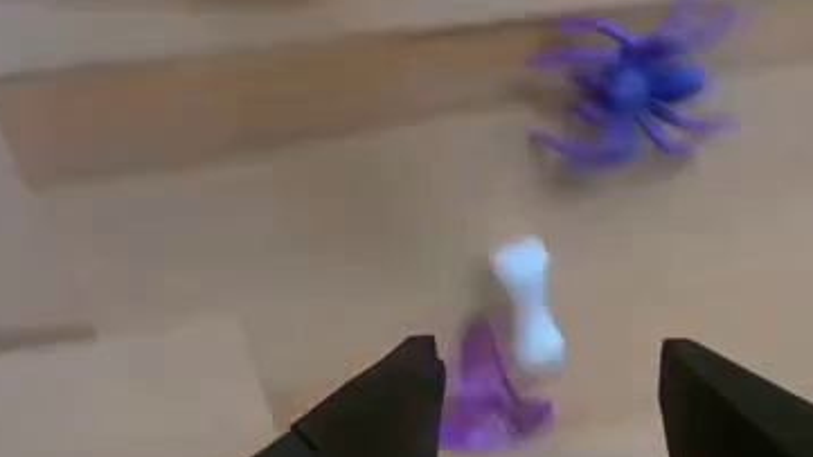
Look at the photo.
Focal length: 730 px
In the camera image, is the purple spider @ x=631, y=77 up or down from the small white bone @ x=525, y=298?
up

answer left or right: which way must the purple spider @ x=631, y=77 move to be horizontally centred in the image?
left

